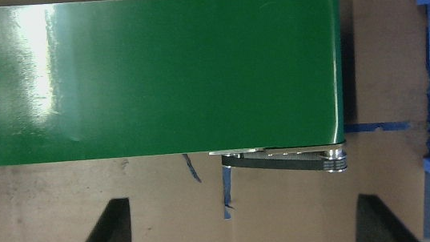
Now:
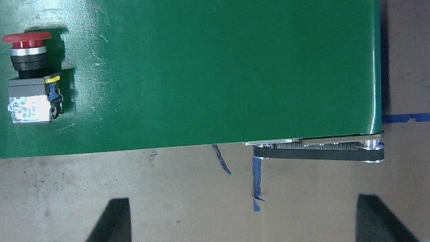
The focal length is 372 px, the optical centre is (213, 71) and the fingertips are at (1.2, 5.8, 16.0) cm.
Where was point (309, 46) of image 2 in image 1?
[270, 58]
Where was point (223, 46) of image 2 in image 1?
[184, 58]
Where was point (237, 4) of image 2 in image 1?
[198, 17]
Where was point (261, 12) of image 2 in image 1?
[222, 25]
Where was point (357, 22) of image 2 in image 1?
[318, 34]
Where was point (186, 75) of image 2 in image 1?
[147, 87]
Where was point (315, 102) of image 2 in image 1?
[277, 113]
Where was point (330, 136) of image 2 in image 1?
[293, 146]
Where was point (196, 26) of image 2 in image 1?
[157, 38]
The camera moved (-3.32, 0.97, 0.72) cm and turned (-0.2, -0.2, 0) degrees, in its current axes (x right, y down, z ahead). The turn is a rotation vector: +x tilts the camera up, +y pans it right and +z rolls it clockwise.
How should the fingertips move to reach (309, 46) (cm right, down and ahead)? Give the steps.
Match in image 1: (270, 58)
Lens distortion: small
Corrected for the turn = (270, 58) rotated by (0.2, 0.2, 0) degrees = (271, 57)
Parallax in x = 271 - 309 = -38 px
Pixels from centre = 271 - 213 = 58 px
Depth = (focal length * move right - pixels from centre * move ahead) / parallax = (372 * (-3.32) - 58 * 0.72) / (-38) = (-1235.04 - 41.76) / (-38) = -1276.8 / (-38) = 33.6 cm
Right of the camera = (x - centre x) * depth / focal length = (309 - 213) * 33.6 / 372 = 8.7 cm
Down from the camera = (y - centre y) * depth / focal length = (46 - 71) * 33.6 / 372 = -2.3 cm
From the fingertips = (right, down, depth) - fingertips = (8.7, -2.3, 33.6) - (1.2, 5.8, 16.0) = (7.5, -8.1, 17.6) cm
If I closed now, would that point be between the fingertips? no
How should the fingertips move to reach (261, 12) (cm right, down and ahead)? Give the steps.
Match in image 1: (222, 25)
Lens distortion: small
Corrected for the turn = (222, 25) rotated by (0.2, 0.2, 0) degrees = (223, 24)
Parallax in x = 223 - 261 = -38 px
Pixels from centre = 223 - 213 = 10 px
Depth = (focal length * move right - pixels from centre * move ahead) / parallax = (372 * (-3.32) - 10 * 0.72) / (-38) = (-1235.04 - 7.2) / (-38) = -1242.24 / (-38) = 32.7 cm
Right of the camera = (x - centre x) * depth / focal length = (261 - 213) * 32.7 / 372 = 4.2 cm
Down from the camera = (y - centre y) * depth / focal length = (12 - 71) * 32.7 / 372 = -5.2 cm
From the fingertips = (right, down, depth) - fingertips = (4.2, -5.2, 32.7) - (1.2, 5.8, 16.0) = (3.0, -11.0, 16.7) cm
If I closed now, would that point be between the fingertips? no
